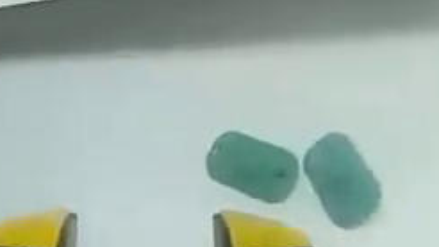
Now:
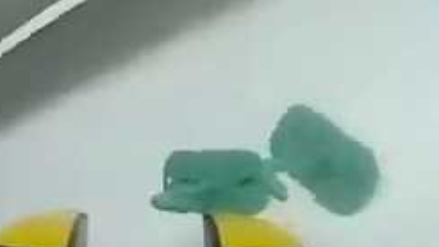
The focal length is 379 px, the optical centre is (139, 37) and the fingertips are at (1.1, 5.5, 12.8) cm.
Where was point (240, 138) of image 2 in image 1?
[280, 141]
